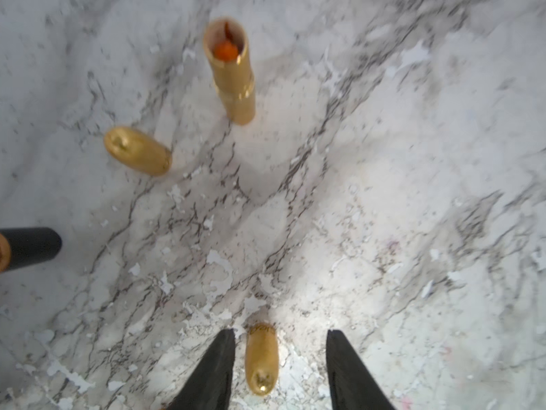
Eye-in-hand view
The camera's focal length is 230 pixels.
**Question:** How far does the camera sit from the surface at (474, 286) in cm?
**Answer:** 14.6cm

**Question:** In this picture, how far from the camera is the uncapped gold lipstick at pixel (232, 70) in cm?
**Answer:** 8.9cm

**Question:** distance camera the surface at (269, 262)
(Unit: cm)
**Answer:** 14.1cm

